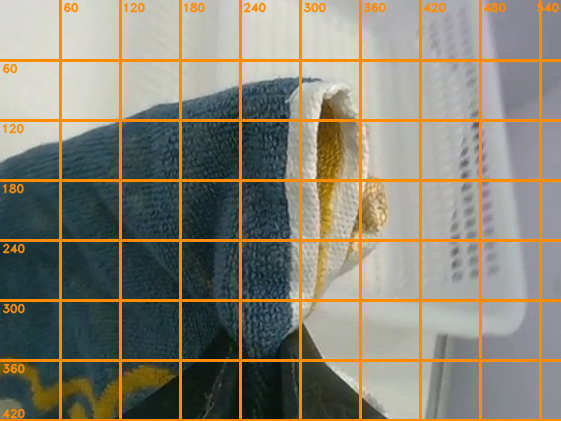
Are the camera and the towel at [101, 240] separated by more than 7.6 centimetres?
yes

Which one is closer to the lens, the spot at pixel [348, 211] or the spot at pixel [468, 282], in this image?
the spot at pixel [348, 211]

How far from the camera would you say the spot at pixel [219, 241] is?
~11.9 centimetres

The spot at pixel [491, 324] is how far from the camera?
~35.9 centimetres

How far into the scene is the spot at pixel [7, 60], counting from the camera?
~31.7 centimetres

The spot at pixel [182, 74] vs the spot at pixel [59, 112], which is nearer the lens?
the spot at pixel [59, 112]

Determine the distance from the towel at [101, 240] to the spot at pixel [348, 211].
~6.3 centimetres

